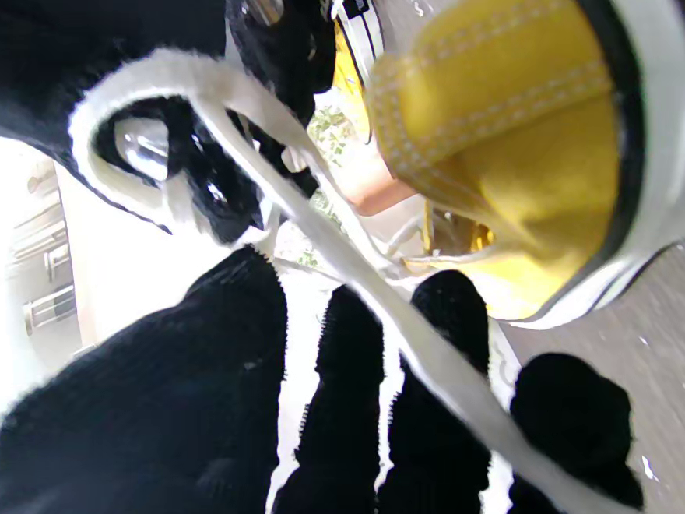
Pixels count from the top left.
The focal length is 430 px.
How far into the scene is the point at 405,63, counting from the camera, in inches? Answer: About 3.0 in from the camera.
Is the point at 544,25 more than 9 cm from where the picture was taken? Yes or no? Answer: no
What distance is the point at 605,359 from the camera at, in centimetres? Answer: About 20.5 cm from the camera.
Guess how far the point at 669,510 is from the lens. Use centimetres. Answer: Looks like 21.2 cm.
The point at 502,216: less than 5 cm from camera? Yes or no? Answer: no
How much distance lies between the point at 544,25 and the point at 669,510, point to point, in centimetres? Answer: About 25.5 cm apart.
